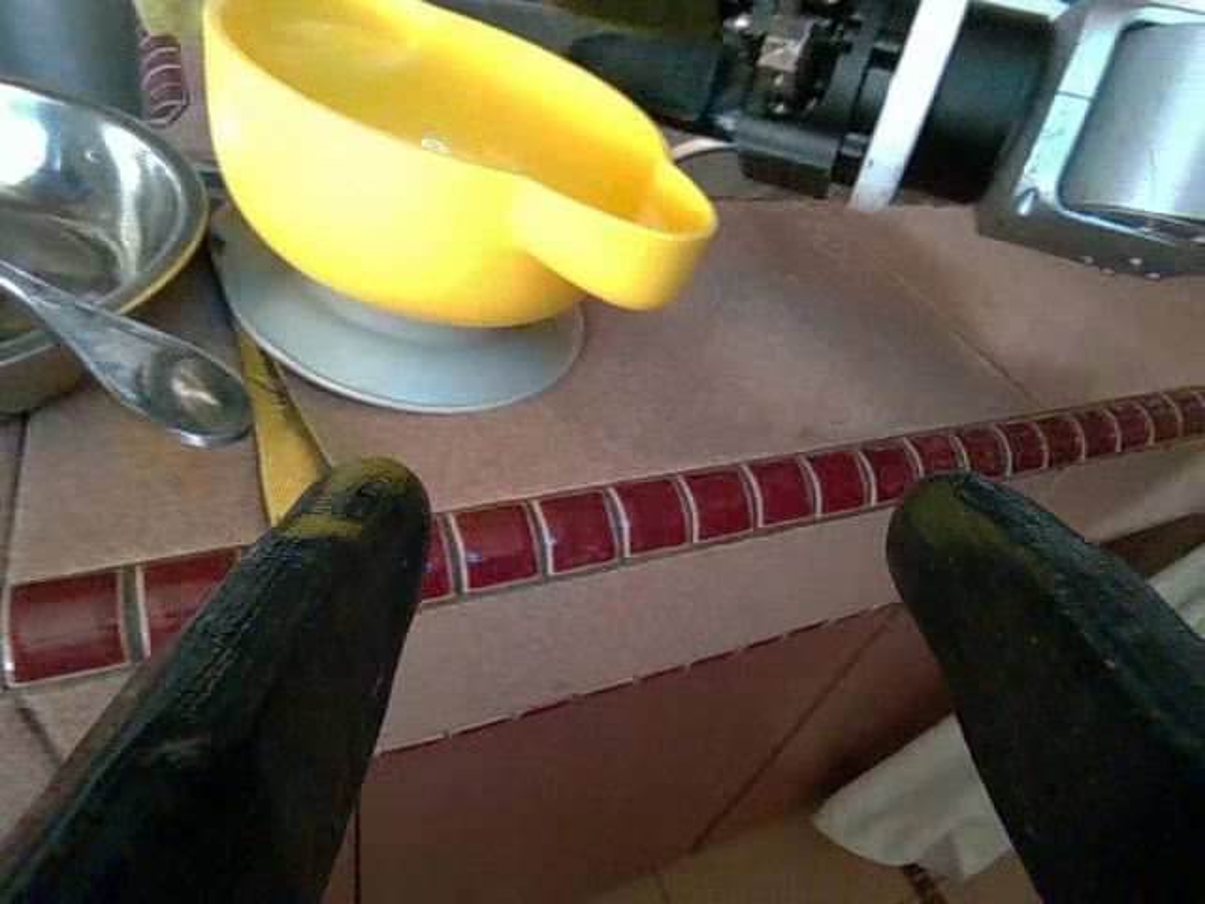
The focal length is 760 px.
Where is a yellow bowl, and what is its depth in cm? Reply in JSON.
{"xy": [437, 168], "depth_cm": 14.2}
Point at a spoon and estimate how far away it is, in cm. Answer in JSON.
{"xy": [153, 371], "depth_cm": 13.9}
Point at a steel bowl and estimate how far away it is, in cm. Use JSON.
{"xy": [102, 202], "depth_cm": 20.0}
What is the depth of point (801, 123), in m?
0.195
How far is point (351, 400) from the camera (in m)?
0.183
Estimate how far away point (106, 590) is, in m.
0.136
